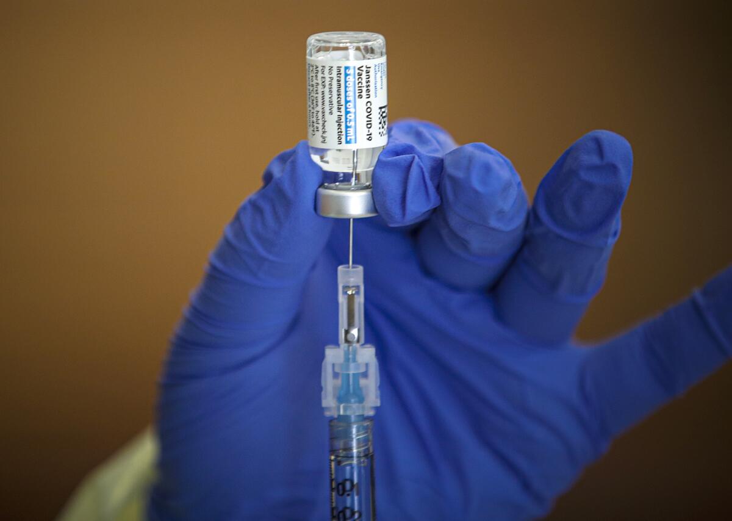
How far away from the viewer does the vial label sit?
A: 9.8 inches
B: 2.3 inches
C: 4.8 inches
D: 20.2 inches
A

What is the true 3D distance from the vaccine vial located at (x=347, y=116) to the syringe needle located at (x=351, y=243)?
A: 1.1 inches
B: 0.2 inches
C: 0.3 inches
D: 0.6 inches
A

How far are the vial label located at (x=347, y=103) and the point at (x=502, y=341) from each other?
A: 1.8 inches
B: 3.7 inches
B

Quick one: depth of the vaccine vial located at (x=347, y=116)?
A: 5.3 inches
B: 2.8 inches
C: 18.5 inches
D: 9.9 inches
D

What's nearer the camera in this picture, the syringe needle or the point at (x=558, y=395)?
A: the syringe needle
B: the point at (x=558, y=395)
A

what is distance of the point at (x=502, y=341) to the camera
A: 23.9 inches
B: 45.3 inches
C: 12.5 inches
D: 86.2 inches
C

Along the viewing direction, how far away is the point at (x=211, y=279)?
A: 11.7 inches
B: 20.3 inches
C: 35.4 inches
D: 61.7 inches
A

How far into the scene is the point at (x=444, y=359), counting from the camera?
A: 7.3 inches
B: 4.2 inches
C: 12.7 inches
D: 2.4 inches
C

